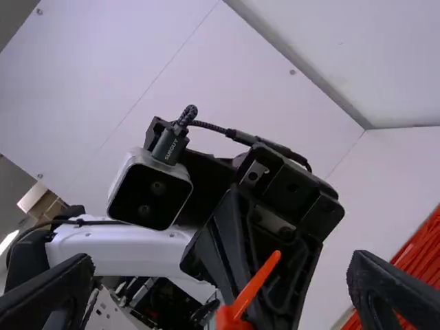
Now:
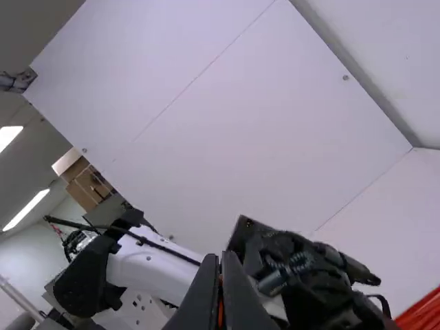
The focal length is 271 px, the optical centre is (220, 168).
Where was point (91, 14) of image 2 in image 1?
[31, 36]
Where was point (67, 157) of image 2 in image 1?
[33, 193]
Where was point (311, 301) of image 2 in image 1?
moved
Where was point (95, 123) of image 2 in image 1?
[49, 146]
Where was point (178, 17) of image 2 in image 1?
[121, 31]
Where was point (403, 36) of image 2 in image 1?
[334, 26]
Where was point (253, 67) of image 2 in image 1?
[203, 72]
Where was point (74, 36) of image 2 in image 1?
[15, 60]
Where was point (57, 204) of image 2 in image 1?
hidden
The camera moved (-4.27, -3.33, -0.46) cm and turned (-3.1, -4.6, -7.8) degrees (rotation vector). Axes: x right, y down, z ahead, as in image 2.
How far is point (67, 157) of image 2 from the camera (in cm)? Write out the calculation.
In image 1: (33, 193)
Lens distortion: small
With the camera's turn undone = (33, 193) rotated by (3.1, 4.6, 7.8) degrees = (63, 155)
Disparity in x = 63 - 67 = -4 px, too small to triangulate
Estimated depth ≈ 271.1 cm
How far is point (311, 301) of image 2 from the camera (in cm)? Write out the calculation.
In image 1: it moved, so can't triangulate
Estimated depth ≈ 18.5 cm
